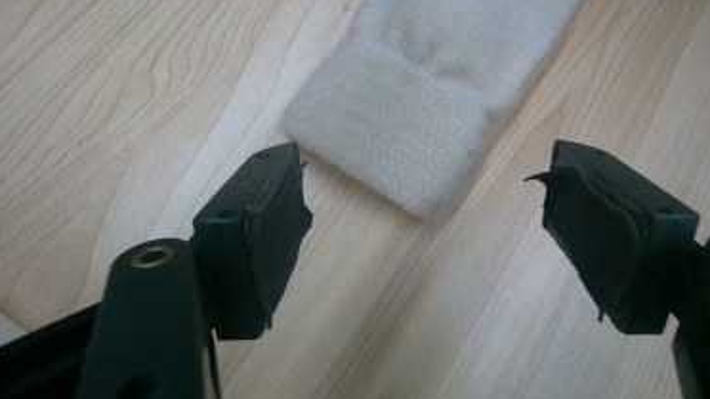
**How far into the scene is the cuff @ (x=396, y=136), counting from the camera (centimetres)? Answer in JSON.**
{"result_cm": 16.2}

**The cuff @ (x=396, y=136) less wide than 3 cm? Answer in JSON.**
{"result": false}

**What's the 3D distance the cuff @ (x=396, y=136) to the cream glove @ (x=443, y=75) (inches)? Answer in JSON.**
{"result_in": 1.4}

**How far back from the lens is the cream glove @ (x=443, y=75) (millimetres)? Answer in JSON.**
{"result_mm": 173}

